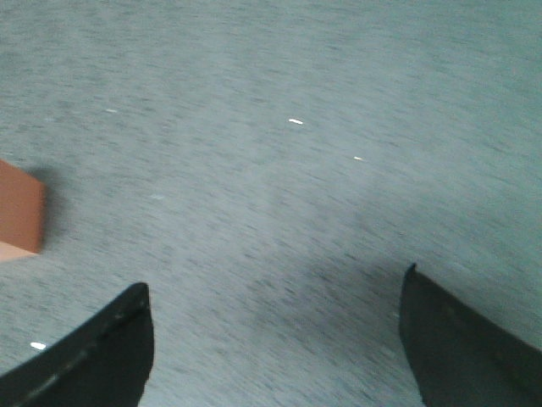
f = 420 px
jaw tips to the orange cube forward along the approach axis = 18.1 cm
the orange cube sideways correction = 18.5 cm to the left
